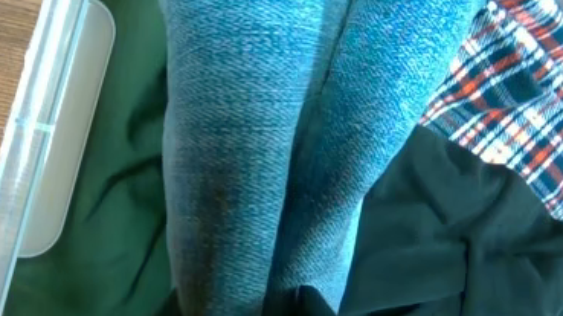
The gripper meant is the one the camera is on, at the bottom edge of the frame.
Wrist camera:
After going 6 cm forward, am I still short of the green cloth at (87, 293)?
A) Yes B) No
A) Yes

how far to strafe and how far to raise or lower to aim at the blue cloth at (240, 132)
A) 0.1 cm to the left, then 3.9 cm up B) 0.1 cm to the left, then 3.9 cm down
A) 0.1 cm to the left, then 3.9 cm up

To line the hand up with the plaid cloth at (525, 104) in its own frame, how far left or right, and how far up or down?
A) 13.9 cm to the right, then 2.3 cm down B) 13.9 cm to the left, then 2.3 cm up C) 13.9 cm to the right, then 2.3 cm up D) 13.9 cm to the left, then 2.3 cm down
A) 13.9 cm to the right, then 2.3 cm down

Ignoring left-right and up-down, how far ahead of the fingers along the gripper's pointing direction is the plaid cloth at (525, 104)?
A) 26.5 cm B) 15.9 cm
B) 15.9 cm

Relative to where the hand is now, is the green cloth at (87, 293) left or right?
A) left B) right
A) left

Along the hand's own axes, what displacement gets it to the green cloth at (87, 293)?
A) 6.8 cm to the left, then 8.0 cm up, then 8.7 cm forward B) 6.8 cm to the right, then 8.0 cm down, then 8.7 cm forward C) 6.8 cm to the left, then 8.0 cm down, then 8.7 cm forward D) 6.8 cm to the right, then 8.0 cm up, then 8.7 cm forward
C) 6.8 cm to the left, then 8.0 cm down, then 8.7 cm forward

